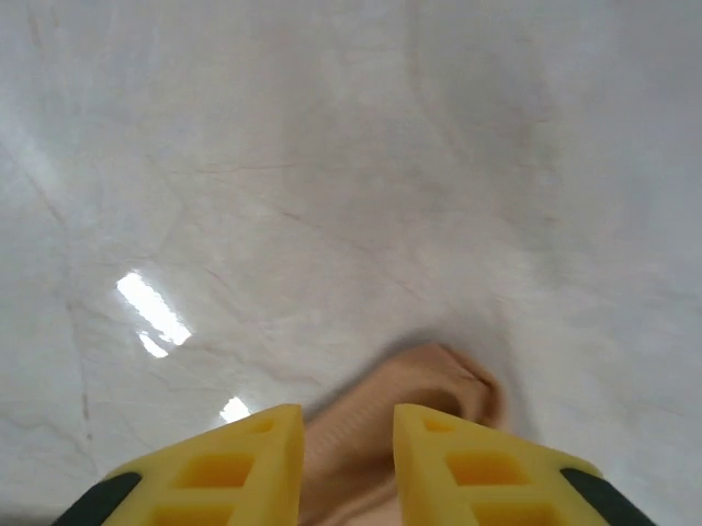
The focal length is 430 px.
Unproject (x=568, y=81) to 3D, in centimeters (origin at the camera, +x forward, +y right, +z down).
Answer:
(11.7, 6.1, -5.0)

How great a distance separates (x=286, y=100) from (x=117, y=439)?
4.86 inches

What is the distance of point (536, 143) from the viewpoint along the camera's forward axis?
0.396 ft

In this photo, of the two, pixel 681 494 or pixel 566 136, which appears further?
pixel 681 494

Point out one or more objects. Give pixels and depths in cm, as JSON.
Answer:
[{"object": "cloth", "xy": [439, 373], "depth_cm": 13.3}]

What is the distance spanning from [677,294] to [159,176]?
16.0cm

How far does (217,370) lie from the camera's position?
0.138 metres

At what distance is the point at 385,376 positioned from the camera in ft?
0.445

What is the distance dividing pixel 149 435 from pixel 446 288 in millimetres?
110

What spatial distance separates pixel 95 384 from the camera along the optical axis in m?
0.138

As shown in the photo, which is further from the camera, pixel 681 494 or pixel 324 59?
pixel 681 494

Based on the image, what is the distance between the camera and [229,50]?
0.114 metres

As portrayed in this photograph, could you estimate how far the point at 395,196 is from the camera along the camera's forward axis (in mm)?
124

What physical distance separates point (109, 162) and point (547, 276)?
0.437 ft

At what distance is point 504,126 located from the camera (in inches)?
4.71

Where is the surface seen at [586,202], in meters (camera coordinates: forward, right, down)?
(0.125, 0.071, -0.018)

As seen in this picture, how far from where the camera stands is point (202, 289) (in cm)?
13.1

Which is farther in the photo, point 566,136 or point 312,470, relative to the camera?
point 312,470
